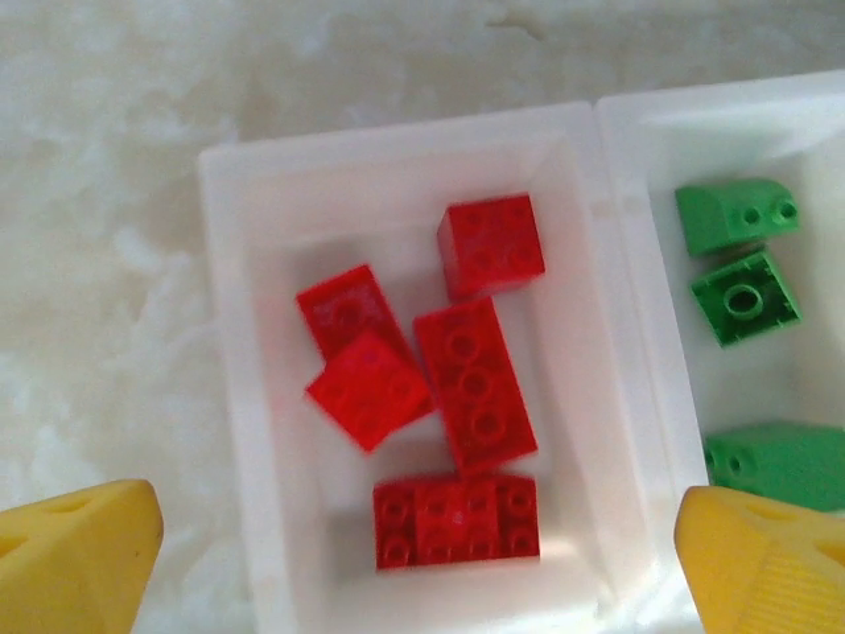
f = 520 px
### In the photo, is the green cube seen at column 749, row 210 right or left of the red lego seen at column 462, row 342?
Right.

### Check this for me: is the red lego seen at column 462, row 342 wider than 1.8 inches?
No.

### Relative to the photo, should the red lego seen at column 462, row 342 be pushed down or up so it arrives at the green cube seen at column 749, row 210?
Up.

